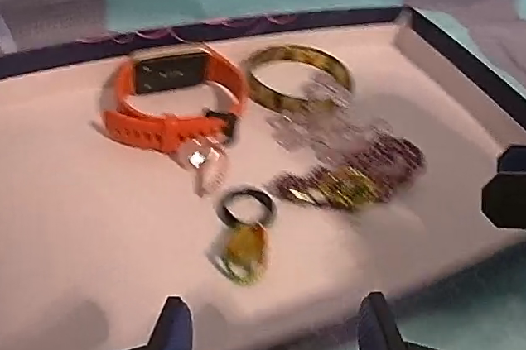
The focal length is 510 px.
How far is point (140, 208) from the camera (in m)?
0.21
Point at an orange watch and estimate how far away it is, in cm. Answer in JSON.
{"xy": [146, 73], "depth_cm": 25.5}
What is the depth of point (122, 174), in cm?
22.1
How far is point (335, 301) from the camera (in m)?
0.19
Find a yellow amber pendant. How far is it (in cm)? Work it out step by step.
Position in the image: (243, 260)
Edges: (241, 284), (243, 224)
Span in pixels = sqrt((243 - 241)**2 + (284 - 224)**2) = 60 px
Actual span ~ 2.3 cm
Depth = focal length * actual span / span in pixels = 510 * 2.3 / 60 = 19.6 cm
